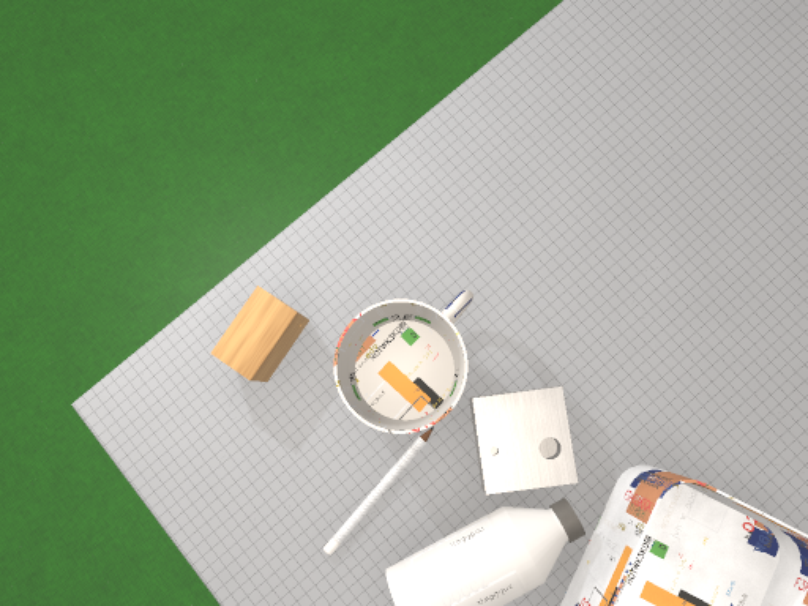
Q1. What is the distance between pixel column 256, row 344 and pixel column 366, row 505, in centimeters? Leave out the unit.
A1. 15.7

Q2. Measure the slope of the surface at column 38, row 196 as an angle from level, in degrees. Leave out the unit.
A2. 0

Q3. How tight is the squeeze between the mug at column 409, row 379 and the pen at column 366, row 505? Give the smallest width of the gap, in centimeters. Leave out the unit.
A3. 0.9

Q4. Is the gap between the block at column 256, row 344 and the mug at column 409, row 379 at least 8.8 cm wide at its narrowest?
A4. No.

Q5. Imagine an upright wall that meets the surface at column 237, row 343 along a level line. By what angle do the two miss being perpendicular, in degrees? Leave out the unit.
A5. 0

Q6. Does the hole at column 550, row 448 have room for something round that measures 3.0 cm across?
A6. No.

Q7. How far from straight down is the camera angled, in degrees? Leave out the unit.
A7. 9

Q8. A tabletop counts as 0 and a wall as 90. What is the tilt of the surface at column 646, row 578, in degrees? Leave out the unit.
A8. 0

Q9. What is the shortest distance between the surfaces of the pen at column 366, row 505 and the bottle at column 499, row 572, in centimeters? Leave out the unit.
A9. 4.2

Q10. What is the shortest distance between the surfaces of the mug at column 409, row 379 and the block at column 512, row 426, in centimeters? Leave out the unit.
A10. 1.2

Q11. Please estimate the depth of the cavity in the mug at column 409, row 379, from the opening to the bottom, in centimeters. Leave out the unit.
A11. 7.7

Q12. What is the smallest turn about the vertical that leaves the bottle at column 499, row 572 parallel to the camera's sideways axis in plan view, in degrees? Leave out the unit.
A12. 27

